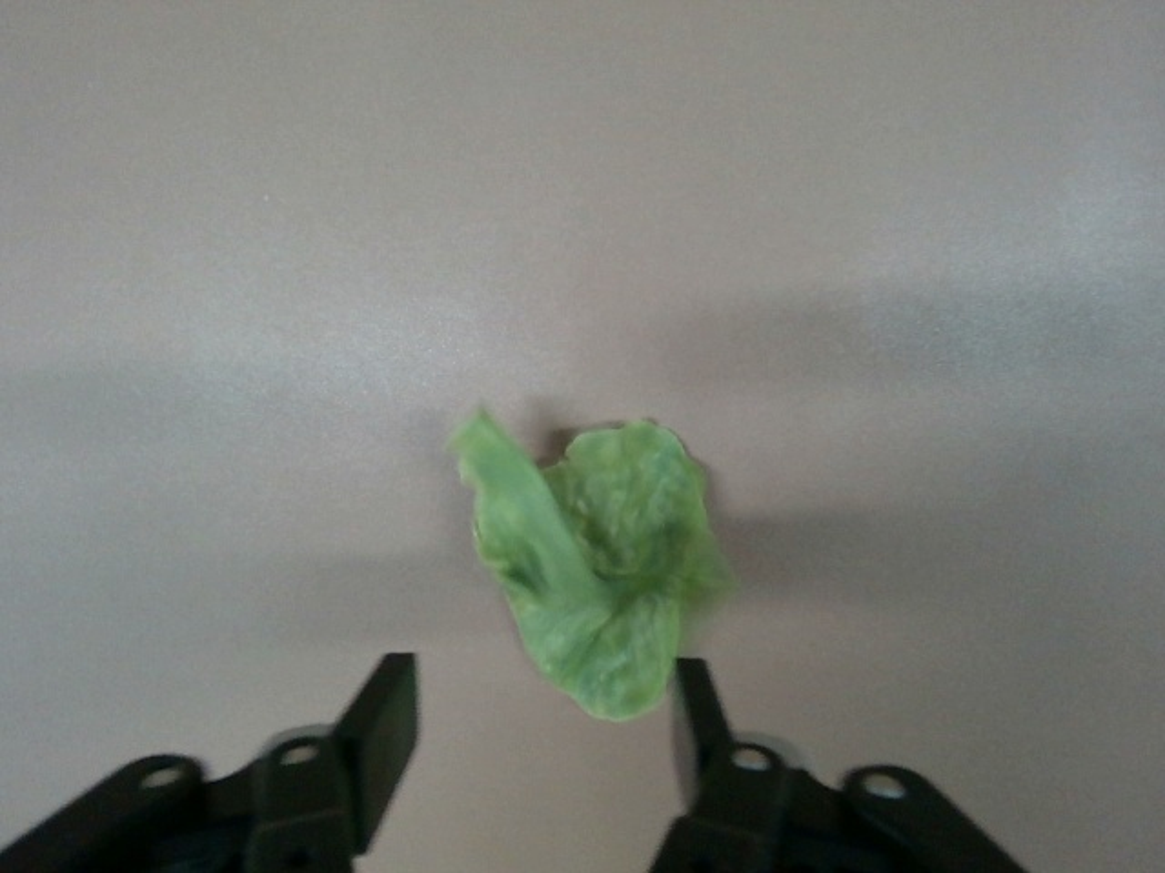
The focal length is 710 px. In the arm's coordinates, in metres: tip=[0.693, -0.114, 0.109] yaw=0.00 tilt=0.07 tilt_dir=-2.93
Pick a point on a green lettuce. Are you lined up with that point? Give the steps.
Green lettuce: at (596, 544)
Where the gripper would land: (582, 574)
Offset right in the image: about 0.006 m
Offset up in the image: about 0.012 m
Image right, in the arm's axes = (cos(yaw), sin(yaw)) = (cos(0.00), sin(0.00)) = (1.000, 0.000)
Image up, in the arm's axes = (-sin(yaw), cos(yaw)) = (0.000, 1.000)
Move = offset right * image right + offset up * image up = 0.006 * (1.000, 0.000) + 0.012 * (0.000, 1.000) = (0.006, 0.012) m
Target = tip + move = (0.693, -0.114) + (0.006, 0.012) = (0.699, -0.102) m
Length of the move = sqrt(0.006^2 + 0.012^2) = 0.013 m
Lined up (within 0.02 m)? 0.013 < 0.02, so yes
